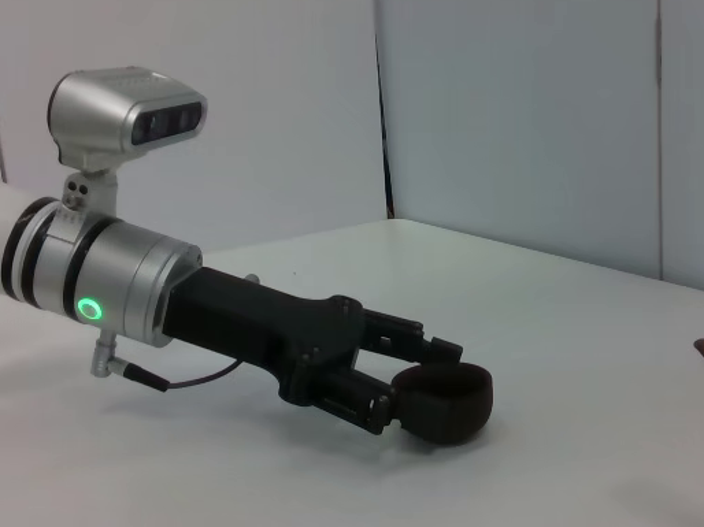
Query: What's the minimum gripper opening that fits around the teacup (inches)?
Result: approximately 2.0 in
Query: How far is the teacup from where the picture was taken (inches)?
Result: approximately 15.7 in
